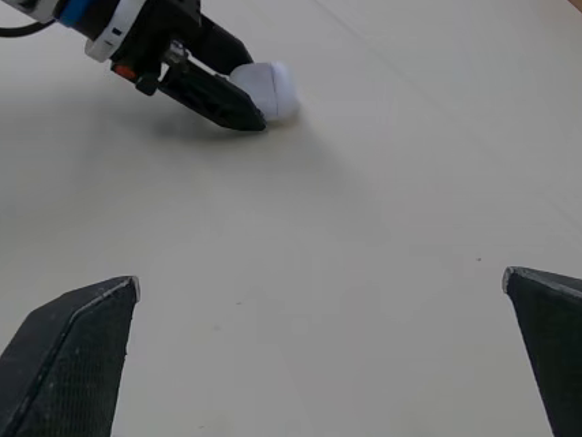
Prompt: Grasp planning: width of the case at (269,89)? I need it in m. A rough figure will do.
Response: 0.05

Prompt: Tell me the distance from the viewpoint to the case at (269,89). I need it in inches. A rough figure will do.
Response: 14

